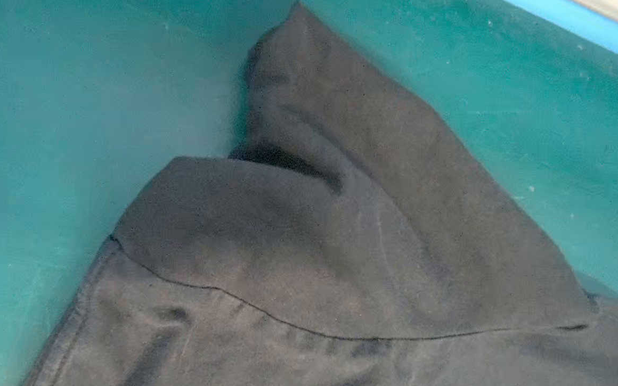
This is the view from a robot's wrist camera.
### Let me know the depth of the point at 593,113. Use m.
I'd estimate 0.259 m.

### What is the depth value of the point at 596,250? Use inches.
I'd estimate 9.8 in.

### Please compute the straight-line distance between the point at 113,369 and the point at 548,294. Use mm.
Roughly 210 mm.

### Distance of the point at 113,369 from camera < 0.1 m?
no

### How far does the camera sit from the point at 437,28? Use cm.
Close to 22.3 cm.

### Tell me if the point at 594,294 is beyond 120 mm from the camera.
yes

